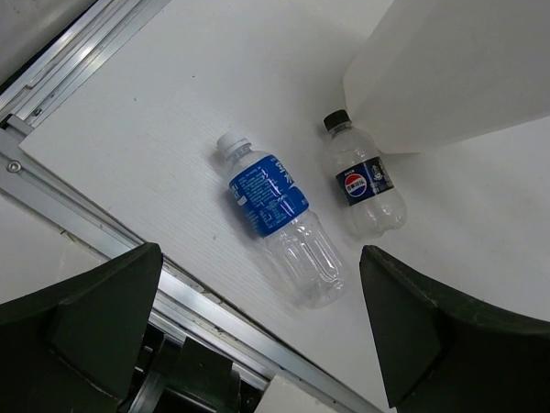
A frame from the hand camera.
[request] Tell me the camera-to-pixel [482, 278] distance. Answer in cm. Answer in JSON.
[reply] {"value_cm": 50.0}
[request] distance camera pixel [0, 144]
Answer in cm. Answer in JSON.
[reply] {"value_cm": 36.5}
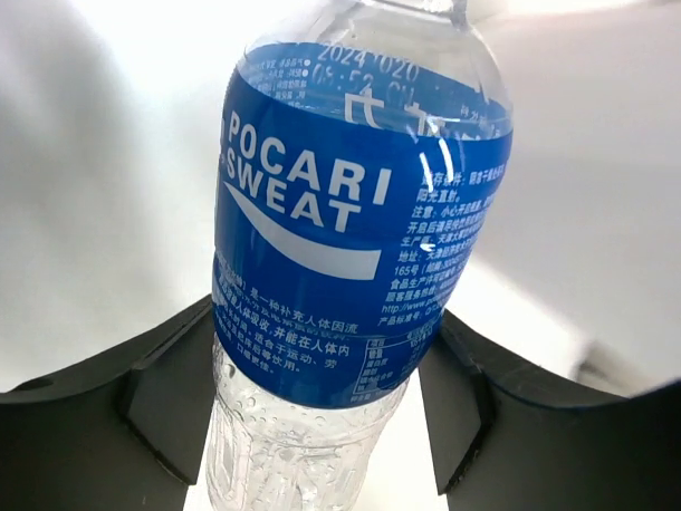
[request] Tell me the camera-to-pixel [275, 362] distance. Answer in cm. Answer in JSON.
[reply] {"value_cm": 9.6}
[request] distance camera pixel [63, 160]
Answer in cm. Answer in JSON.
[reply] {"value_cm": 18.0}
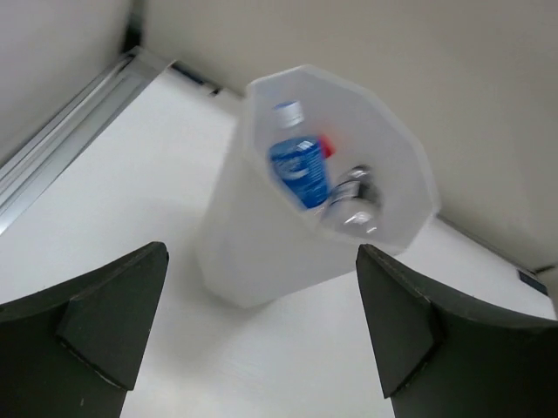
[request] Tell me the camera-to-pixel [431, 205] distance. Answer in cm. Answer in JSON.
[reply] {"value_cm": 35.1}
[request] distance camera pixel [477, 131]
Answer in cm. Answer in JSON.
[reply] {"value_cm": 66.5}
